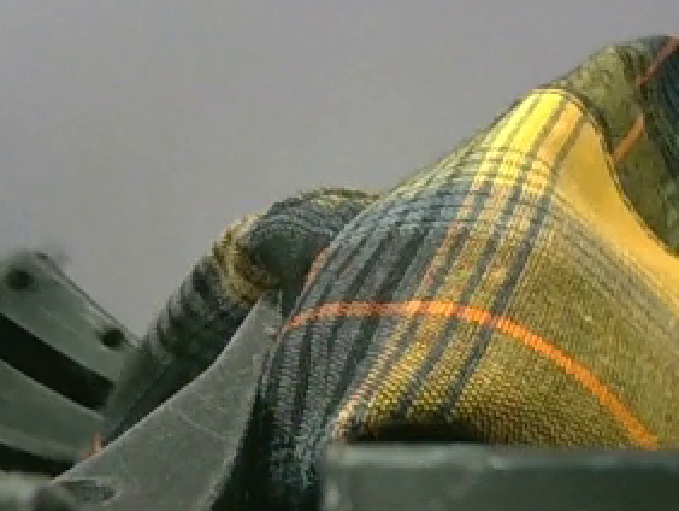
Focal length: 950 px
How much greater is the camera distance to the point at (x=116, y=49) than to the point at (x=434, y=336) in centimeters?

Approximately 66.7 centimetres

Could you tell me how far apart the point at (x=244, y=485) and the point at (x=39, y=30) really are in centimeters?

Approximately 72.5 centimetres

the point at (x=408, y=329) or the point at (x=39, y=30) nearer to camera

The point at (x=408, y=329)

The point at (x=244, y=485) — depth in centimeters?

Approximately 7.5 centimetres

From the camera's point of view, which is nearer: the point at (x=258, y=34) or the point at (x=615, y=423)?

The point at (x=615, y=423)

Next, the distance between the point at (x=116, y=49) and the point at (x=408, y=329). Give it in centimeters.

Approximately 71.2 centimetres

